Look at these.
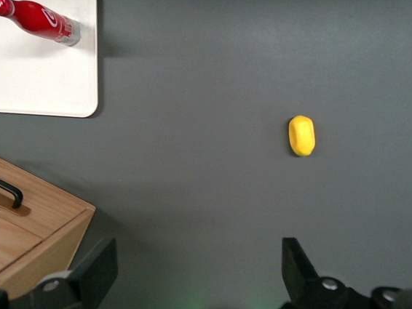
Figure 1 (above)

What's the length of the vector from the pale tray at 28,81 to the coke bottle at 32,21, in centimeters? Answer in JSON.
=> {"result_cm": 18.7}
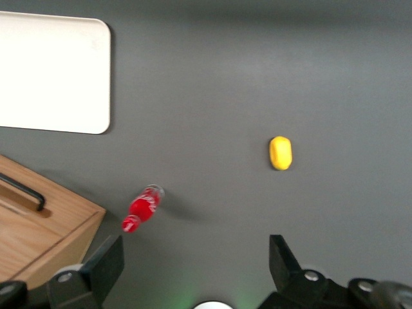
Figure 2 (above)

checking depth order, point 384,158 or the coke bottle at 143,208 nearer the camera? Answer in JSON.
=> {"result": "coke bottle at 143,208"}
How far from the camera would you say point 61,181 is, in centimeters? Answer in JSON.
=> {"result_cm": 64.8}
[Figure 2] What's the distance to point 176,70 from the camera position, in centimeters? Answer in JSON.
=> {"result_cm": 59.1}
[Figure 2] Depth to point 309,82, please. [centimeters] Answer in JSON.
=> {"result_cm": 58.9}
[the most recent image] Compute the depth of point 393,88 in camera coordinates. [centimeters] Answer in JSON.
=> {"result_cm": 58.8}
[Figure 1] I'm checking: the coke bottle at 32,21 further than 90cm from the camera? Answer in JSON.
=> {"result": false}
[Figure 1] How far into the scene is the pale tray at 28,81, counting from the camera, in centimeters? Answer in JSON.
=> {"result_cm": 59.3}
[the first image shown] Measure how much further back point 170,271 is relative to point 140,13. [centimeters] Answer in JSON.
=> {"result_cm": 11.2}
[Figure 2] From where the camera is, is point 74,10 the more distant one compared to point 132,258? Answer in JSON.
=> {"result": false}
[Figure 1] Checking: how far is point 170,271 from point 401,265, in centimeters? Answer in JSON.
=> {"result_cm": 53.0}
